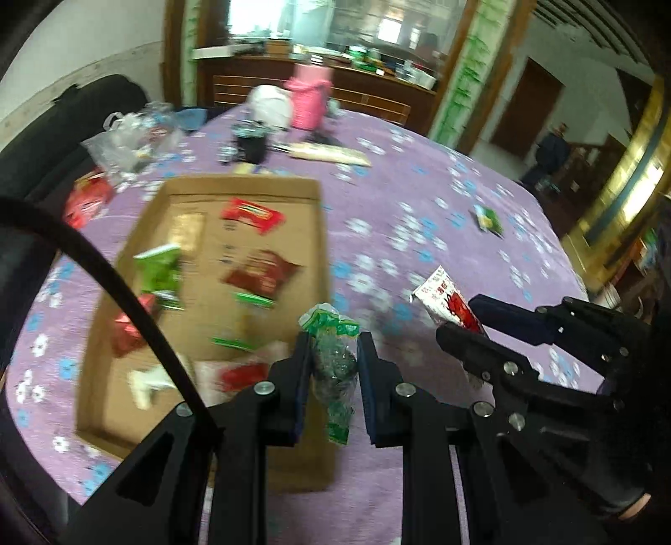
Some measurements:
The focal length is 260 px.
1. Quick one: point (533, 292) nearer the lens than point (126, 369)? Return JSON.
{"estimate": false}
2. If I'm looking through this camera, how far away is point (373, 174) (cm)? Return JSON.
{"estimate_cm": 41.0}
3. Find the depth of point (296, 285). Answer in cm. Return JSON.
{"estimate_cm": 23.6}
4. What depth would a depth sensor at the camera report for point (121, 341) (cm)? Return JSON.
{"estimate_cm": 15.6}
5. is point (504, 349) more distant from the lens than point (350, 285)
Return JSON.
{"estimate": false}
